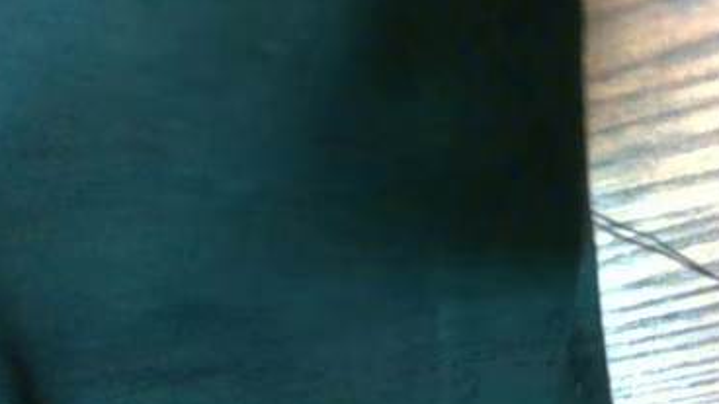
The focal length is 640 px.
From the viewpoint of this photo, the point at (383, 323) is 0.128 meters away.
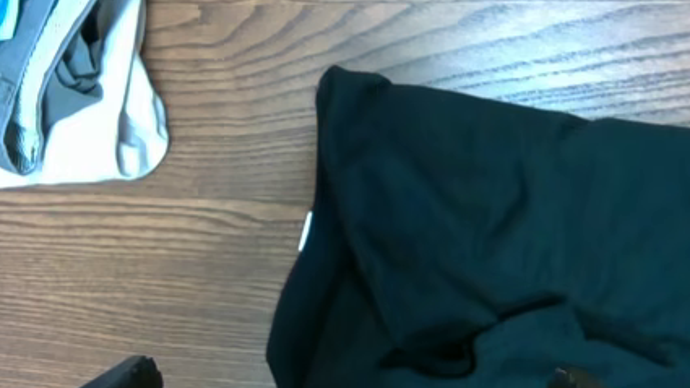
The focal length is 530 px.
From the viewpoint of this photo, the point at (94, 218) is 0.351 meters away.
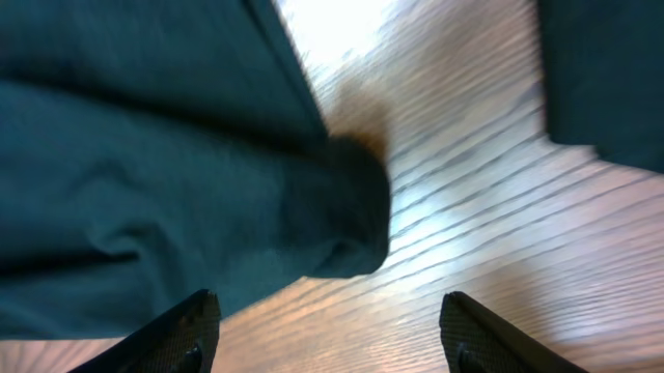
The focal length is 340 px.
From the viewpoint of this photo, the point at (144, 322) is 0.252 meters away.
